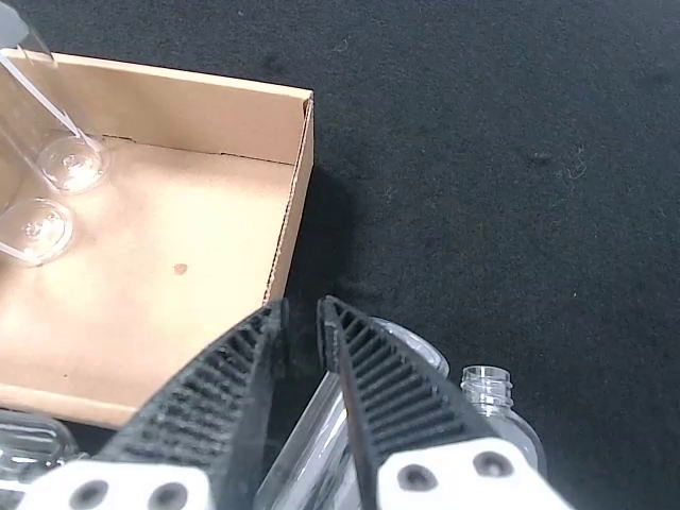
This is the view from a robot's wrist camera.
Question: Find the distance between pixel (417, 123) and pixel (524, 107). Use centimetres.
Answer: about 6.3 cm

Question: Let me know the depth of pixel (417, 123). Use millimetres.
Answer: about 272 mm

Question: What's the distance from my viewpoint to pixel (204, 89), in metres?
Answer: about 0.217 m

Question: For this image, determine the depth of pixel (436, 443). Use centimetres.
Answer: about 8.7 cm

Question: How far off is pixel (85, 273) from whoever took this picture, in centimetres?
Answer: about 22.7 cm

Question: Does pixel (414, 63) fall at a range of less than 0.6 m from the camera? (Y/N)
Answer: Y

